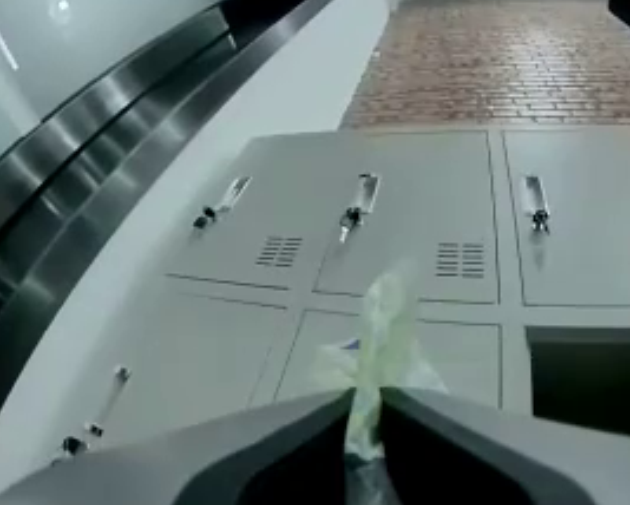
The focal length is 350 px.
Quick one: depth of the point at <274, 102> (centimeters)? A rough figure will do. 102 cm
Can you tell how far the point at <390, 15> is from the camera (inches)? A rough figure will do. 99 in
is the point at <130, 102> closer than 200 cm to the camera Yes
